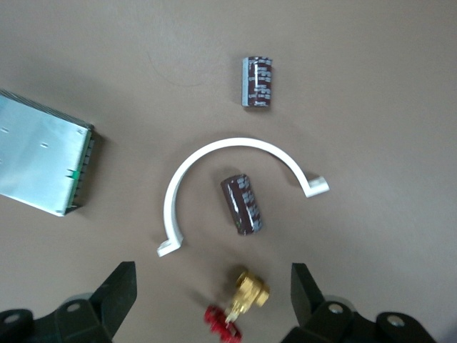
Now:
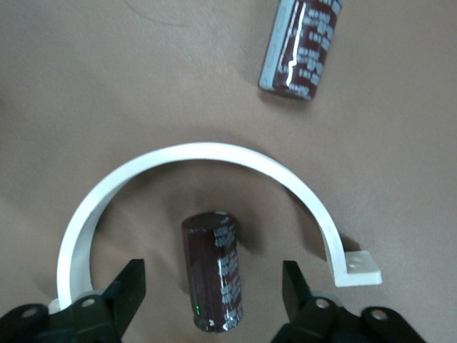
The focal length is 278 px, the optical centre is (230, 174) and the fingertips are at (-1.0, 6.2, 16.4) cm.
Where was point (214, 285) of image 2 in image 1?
[243, 207]
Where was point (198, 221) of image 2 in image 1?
[228, 179]
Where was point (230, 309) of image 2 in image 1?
[254, 220]
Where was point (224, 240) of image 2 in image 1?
[243, 184]
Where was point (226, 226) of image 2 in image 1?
[242, 177]
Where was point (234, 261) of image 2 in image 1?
[251, 196]
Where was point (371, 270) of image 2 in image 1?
[322, 184]
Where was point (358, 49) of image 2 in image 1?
[288, 75]
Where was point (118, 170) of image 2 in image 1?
[182, 164]
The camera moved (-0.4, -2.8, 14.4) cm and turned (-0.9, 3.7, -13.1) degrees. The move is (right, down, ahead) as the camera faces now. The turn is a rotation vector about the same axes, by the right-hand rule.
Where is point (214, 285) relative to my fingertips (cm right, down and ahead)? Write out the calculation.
In image 1: (243, 207)
Lens distortion: small
With the camera's turn undone = (243, 207) rotated by (0.9, -3.7, 13.1) degrees = (218, 203)
Parallax in y = 203 - 285 = -82 px
Pixels from centre = 203 - 174 = 29 px
Depth = (focal length · move down - pixels from centre · move ahead) / parallax = (278 · (-2.8) - 29 · 14.4) / (-82) = (-778.4 - 417.6) / (-82) = -1196 / (-82) = 14.6 cm
Right of the camera = (x - centre x) · depth / focal length = (214 - 230) · 14.6 / 278 = -0.8 cm
Down from the camera = (y - centre y) · depth / focal length = (285 - 174) · 14.6 / 278 = 5.8 cm
Offset = (right, down, depth) - fingertips = (-0.8, 5.8, 14.6) - (-1.0, 6.2, 16.4) = (0.2, -0.4, -1.8) cm
Would the fingertips close on that exact spot? yes
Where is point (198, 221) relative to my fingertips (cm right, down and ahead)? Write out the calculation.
In image 1: (228, 179)
Lens distortion: small
With the camera's turn undone = (228, 179) rotated by (0.9, -3.7, 13.1) degrees = (210, 172)
Parallax in y = 172 - 221 = -49 px
Pixels from centre = 172 - 174 = -2 px
Depth = (focal length · move down - pixels from centre · move ahead) / parallax = (278 · (-2.8) - (-2) · 14.4) / (-49) = (-778.4 - (-28.8)) / (-49) = -749.6 / (-49) = 15.3 cm
Right of the camera = (x - centre x) · depth / focal length = (198 - 230) · 15.3 / 278 = -1.8 cm
Down from the camera = (y - centre y) · depth / focal length = (221 - 174) · 15.3 / 278 = 2.6 cm
Offset = (right, down, depth) - fingertips = (-1.8, 2.6, 15.3) - (-1.0, 6.2, 16.4) = (-0.8, -3.6, -1.1) cm
Would the fingertips close on that exact spot? no
